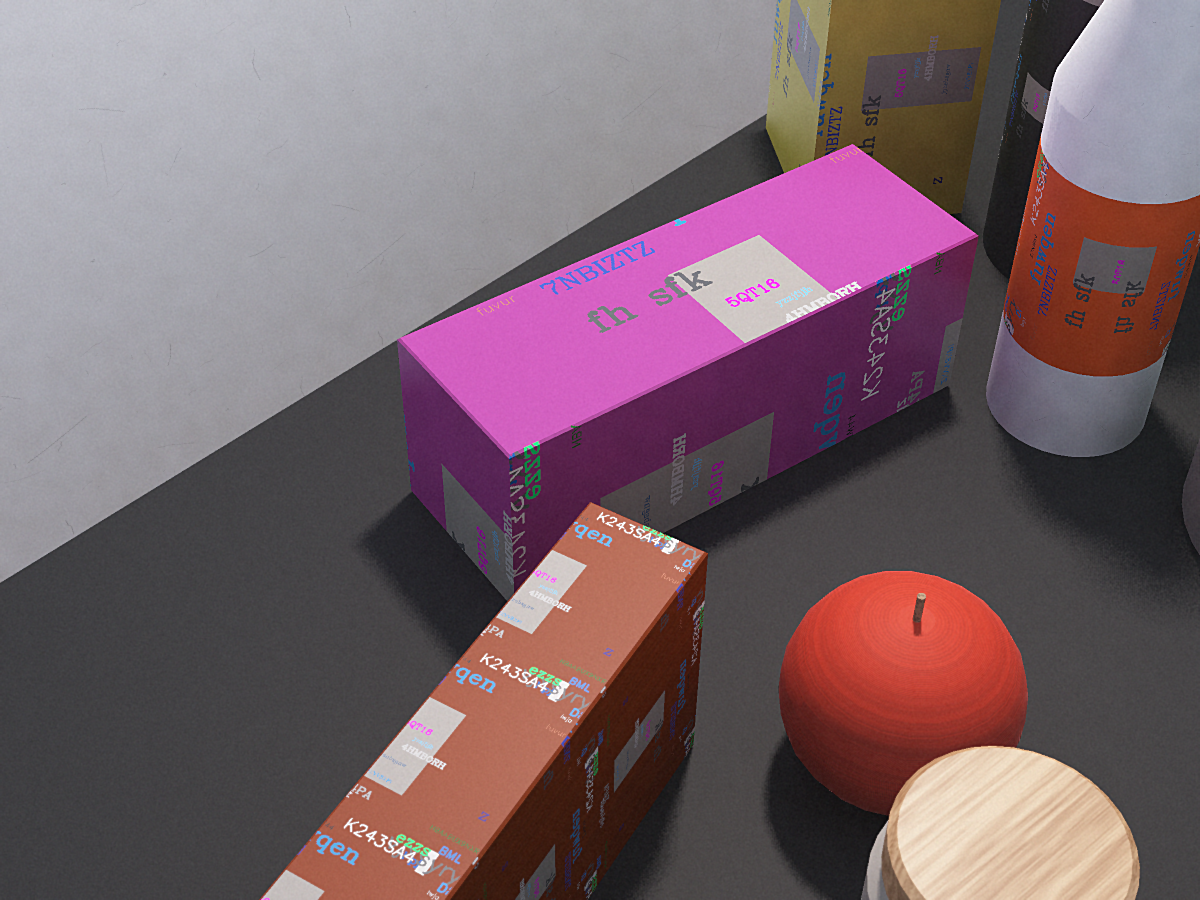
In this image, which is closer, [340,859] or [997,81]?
[340,859]

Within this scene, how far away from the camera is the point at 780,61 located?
2.514 ft

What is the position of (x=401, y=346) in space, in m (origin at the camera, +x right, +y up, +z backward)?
(-0.066, 0.034, -0.590)

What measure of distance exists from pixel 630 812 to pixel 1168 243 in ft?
0.847

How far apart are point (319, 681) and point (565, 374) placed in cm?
12.8

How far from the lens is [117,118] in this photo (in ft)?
3.308

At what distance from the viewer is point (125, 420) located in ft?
3.723

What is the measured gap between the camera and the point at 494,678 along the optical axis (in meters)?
0.467

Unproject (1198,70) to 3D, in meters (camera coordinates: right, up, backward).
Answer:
(0.185, 0.117, -0.552)

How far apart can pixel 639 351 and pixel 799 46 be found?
8.23 inches

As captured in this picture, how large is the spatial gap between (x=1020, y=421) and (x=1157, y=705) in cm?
12.6

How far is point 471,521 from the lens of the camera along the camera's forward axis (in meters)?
0.602

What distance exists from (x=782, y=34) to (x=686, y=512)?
0.242m

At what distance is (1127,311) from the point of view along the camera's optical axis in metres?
0.609

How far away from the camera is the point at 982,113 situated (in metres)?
0.817

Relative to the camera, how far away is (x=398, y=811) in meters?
0.437

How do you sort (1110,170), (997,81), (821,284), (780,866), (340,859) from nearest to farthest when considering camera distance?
(340,859), (780,866), (1110,170), (821,284), (997,81)

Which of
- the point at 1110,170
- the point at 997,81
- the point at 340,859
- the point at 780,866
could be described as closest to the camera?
the point at 340,859

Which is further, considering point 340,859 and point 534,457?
point 534,457

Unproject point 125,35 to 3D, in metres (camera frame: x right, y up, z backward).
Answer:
(-0.261, 0.228, -0.983)

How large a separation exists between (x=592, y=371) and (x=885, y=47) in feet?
0.689

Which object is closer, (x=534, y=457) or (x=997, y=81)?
(x=534, y=457)

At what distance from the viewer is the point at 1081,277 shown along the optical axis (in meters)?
0.603
